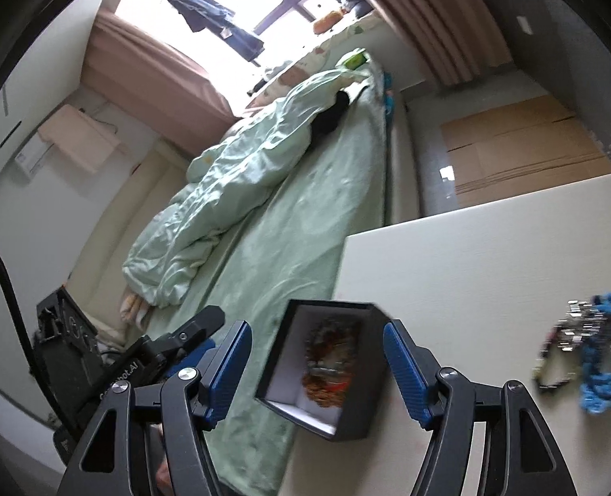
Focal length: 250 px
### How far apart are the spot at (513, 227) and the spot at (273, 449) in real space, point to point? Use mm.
353 mm

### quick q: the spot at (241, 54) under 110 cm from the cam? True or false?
false

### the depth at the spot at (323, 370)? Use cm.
21.2 cm

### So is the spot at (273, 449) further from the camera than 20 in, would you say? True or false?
false

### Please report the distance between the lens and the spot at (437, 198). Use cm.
80.2 cm

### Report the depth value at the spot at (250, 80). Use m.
2.052 m

